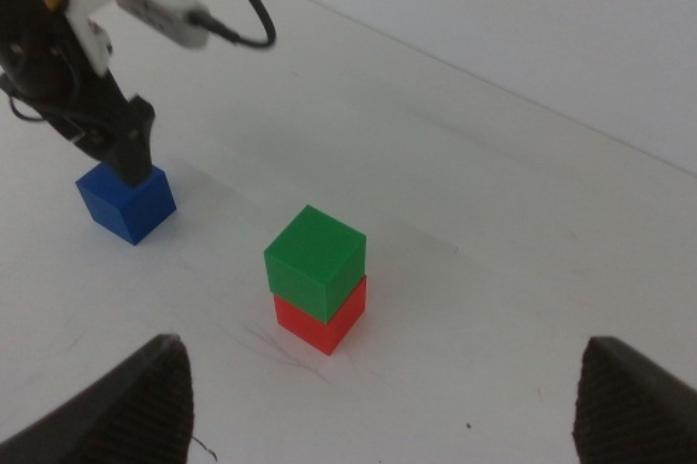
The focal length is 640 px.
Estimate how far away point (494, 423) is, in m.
0.46
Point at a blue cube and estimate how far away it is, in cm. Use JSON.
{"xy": [128, 209], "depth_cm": 51.3}
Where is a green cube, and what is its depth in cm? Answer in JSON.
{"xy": [317, 251], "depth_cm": 42.5}
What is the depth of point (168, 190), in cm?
54.5
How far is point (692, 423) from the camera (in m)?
0.09
